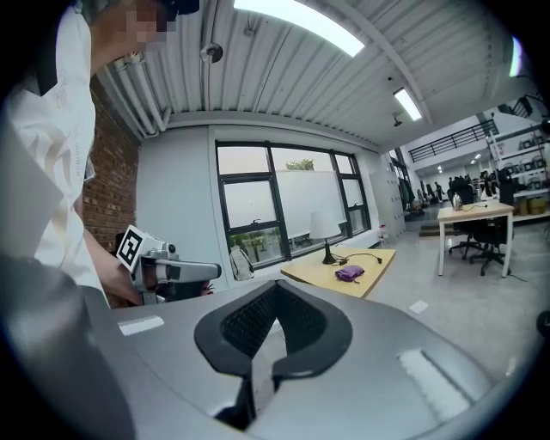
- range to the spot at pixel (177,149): 1.4 meters.
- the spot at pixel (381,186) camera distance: 2.7 meters.
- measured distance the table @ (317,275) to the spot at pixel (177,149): 2.2 meters.
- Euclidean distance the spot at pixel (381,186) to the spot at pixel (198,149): 3.9 meters.
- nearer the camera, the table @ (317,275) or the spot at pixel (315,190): The table @ (317,275).
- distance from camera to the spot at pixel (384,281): 1.4 meters.
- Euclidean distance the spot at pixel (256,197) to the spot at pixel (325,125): 2.2 meters.
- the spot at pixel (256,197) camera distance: 2.1 meters.
